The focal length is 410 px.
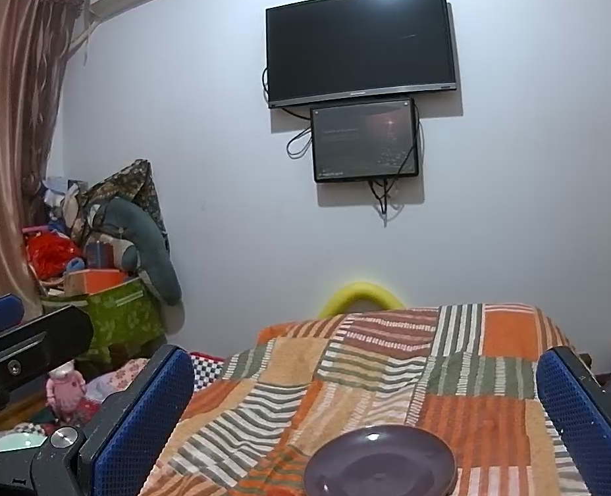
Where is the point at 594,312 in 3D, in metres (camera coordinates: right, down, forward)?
(1.149, 0.274, 1.327)

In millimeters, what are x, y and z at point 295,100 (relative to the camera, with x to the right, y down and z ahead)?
(-47, -563, 1498)

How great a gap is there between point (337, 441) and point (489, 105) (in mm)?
1308

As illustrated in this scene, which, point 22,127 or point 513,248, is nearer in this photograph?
point 513,248

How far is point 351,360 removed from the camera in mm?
757

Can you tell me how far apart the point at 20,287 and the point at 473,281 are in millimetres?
1975

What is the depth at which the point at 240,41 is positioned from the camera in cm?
160.5

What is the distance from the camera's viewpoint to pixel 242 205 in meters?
1.72

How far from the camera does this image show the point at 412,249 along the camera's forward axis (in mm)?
1528

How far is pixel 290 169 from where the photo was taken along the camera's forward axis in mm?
1628

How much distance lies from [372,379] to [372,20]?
4.205 ft

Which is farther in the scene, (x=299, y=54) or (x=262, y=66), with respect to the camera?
(x=262, y=66)

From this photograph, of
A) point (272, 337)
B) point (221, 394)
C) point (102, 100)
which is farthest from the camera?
point (102, 100)

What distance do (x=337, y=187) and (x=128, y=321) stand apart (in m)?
1.07

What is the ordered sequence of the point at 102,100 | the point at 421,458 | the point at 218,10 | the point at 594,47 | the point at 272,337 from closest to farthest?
the point at 421,458 → the point at 272,337 → the point at 594,47 → the point at 218,10 → the point at 102,100

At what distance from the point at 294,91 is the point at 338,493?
54.78 inches

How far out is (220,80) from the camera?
166.1 cm

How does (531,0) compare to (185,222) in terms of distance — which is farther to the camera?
(185,222)

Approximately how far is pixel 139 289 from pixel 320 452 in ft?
4.80

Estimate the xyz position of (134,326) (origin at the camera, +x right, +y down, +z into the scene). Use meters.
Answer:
(-0.771, 0.348, 1.689)

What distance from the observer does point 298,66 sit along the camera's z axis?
1.47m

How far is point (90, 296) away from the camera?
4.886 ft

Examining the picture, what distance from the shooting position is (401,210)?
1516mm
